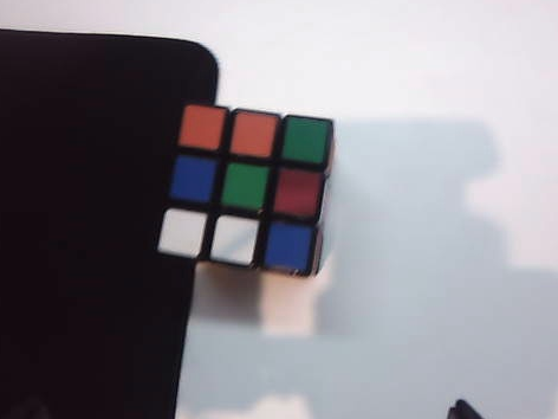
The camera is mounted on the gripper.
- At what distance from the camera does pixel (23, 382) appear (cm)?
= 24.9
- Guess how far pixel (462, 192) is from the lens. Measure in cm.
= 24.0
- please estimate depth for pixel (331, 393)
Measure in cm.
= 23.7
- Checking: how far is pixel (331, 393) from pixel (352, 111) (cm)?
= 12.8
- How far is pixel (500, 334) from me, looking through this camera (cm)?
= 23.1
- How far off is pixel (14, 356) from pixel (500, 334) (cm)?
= 21.8
